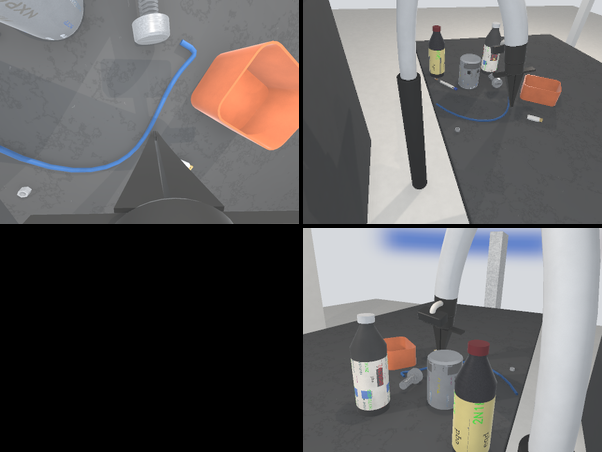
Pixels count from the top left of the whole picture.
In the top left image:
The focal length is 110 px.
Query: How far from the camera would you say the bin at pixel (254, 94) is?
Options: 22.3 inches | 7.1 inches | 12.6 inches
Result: 7.1 inches
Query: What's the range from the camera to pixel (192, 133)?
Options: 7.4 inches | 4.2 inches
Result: 7.4 inches
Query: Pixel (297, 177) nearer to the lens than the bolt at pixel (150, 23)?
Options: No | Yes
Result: No
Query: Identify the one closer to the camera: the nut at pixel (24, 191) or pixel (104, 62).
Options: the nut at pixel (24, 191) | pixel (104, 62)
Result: pixel (104, 62)
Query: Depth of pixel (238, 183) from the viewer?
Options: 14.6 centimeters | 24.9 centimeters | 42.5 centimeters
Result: 24.9 centimeters
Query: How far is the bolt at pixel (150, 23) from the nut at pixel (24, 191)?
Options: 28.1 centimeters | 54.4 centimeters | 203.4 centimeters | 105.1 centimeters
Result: 28.1 centimeters
